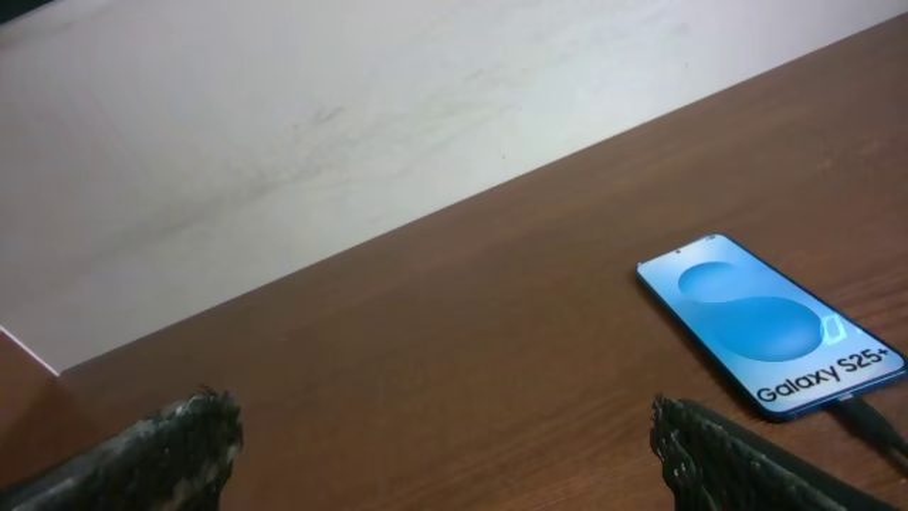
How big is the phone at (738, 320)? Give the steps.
Physical size: about 15.5 cm
Edges: (650, 260), (846, 394)
Apparent size = sqrt((846 - 650)^2 + (394 - 260)^2) = 237 px
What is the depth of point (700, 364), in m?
0.284
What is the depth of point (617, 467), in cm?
25.0
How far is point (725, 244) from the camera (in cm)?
34.8
